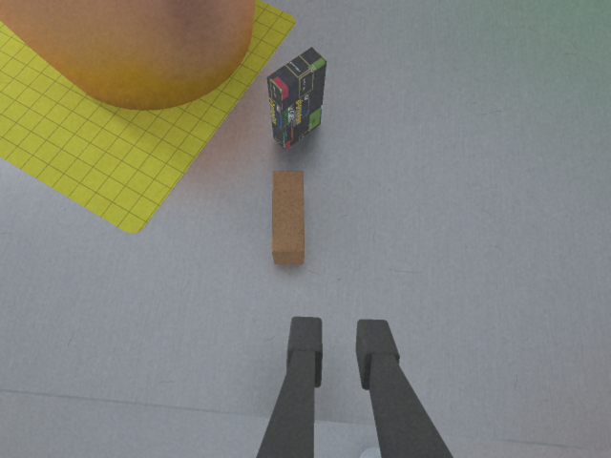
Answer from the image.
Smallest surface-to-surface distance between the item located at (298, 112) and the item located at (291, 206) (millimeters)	38
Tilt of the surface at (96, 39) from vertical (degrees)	5
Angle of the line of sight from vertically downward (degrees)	18
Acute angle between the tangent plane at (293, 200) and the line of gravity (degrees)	90
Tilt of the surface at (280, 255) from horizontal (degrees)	88
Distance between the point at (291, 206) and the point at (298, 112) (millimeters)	75
